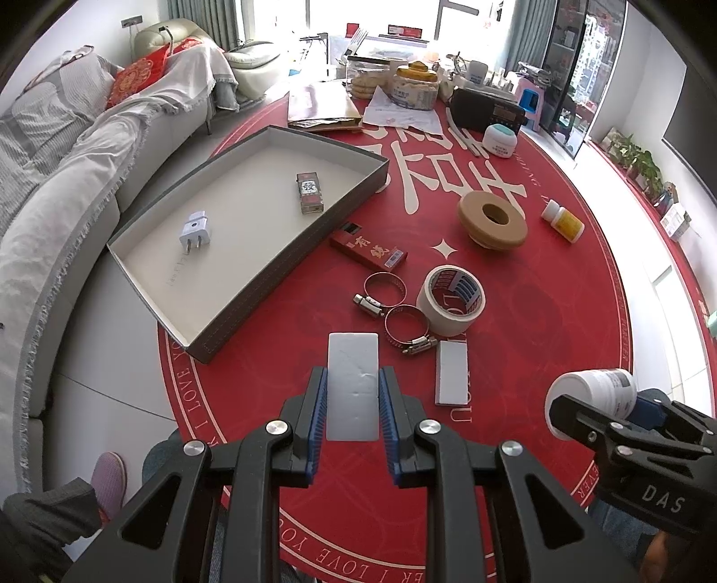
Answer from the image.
[request] What distance is there between the red table mat at pixel (529, 314) and the grey tray at pixel (223, 310)?
(A) 0.270 m
(B) 0.052 m
(C) 0.090 m
(D) 0.156 m
[reply] A
[request] Estimate the camera's range to the red table mat at pixel (529, 314).
(A) 1.841 m
(B) 0.460 m
(C) 0.230 m
(D) 0.920 m
[reply] C
[request] The white plug at pixel (194, 230) is how far from the camera?
(A) 0.114 m
(B) 0.238 m
[reply] B
[request] i need the depth for the white jar at pixel (500, 140)
(A) 0.239 m
(B) 0.359 m
[reply] B
